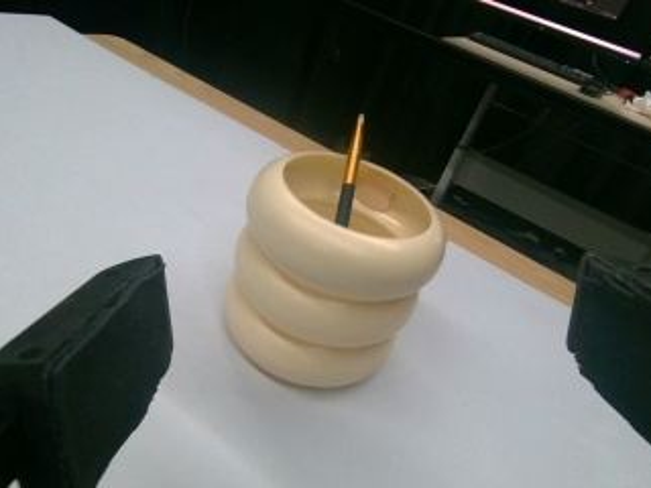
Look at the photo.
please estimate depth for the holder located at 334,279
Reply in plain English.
0.193 metres, roughly.
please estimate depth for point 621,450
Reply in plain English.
0.274 metres, roughly.
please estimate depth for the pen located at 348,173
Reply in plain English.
0.243 metres, roughly.
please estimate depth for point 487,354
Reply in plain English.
0.309 metres, roughly.
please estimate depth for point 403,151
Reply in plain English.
2.151 metres, roughly.
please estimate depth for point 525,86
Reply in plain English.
1.005 metres, roughly.
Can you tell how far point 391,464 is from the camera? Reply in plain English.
Close to 0.220 metres.
